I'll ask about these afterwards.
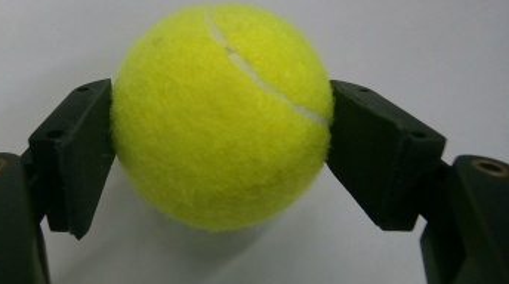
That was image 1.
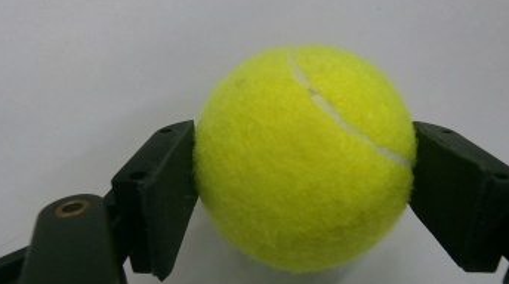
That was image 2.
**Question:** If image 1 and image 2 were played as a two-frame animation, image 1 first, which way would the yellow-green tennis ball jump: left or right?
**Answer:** right

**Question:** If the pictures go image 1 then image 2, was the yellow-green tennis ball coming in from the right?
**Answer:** no

